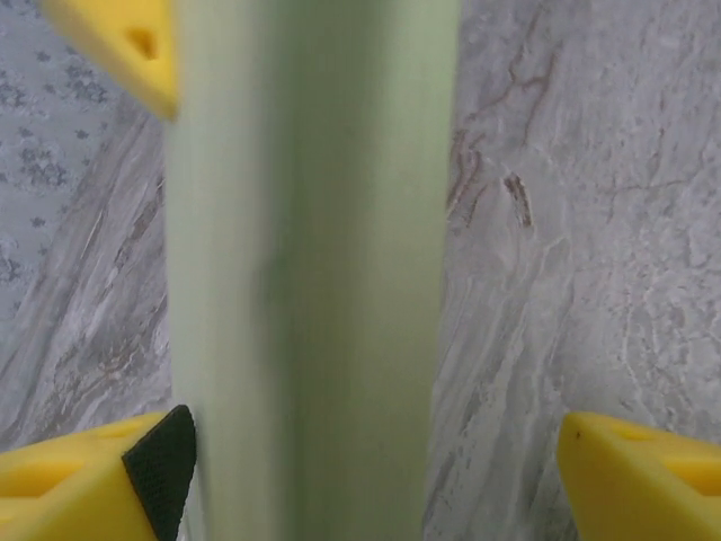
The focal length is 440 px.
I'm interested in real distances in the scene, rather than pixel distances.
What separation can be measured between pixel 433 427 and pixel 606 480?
0.240 ft

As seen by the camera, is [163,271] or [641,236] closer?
[641,236]

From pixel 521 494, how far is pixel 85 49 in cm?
15.4

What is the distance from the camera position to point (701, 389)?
10.7 cm

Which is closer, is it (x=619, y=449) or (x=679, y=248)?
(x=619, y=449)

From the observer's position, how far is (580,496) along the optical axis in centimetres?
8.3

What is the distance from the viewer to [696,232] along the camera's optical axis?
120 mm

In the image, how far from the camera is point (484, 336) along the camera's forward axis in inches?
5.69

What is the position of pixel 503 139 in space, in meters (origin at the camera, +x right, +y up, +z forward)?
(0.053, 0.051, 0.171)

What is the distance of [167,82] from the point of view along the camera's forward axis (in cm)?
9.2

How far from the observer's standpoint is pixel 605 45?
0.160m

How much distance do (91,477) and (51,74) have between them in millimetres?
588

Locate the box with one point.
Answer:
(316, 282)

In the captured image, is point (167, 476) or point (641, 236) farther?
point (641, 236)

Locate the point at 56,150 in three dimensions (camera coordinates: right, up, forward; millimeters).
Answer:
(-349, 136, 494)

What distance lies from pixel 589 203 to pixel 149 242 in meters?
0.295

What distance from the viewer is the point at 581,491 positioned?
83 millimetres

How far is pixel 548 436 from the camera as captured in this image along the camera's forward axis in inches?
4.81
